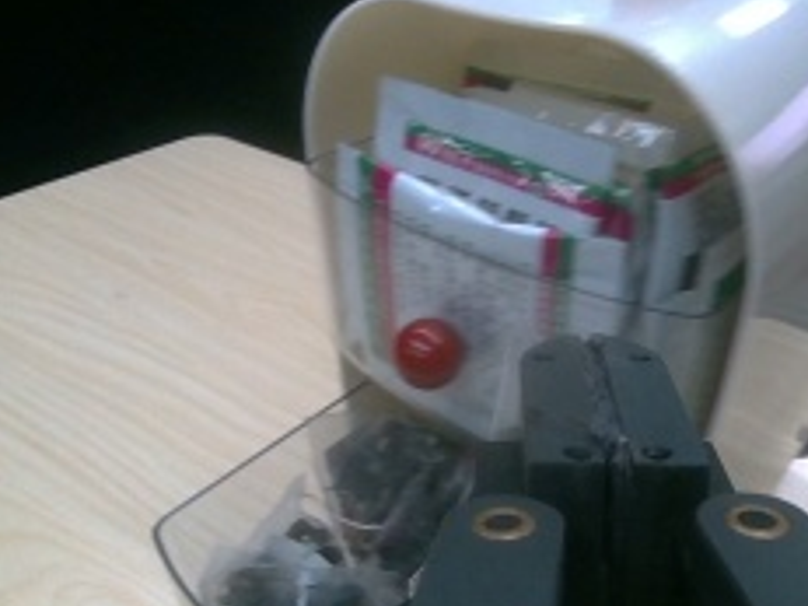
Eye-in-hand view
The red ball located at (x=428, y=341) width (cm)? -> 1.6
Quick one: depth of the red ball located at (x=428, y=341) (cm)? -> 17.8
